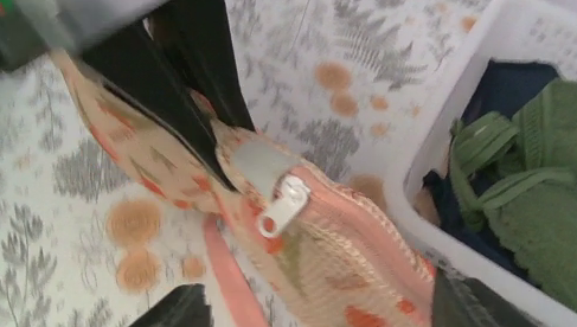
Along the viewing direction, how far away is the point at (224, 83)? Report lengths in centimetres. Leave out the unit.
17.6

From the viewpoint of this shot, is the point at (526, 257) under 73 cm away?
yes

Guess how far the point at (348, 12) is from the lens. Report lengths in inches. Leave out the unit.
23.7

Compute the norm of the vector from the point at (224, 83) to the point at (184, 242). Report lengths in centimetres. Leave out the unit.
24.1

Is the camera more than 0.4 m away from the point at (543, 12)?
yes

